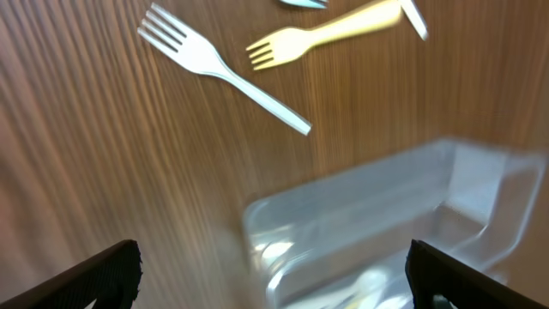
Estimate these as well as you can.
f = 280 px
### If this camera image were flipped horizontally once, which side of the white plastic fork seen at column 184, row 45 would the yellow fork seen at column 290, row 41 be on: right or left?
left

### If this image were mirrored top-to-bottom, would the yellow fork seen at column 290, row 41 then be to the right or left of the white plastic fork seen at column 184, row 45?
right

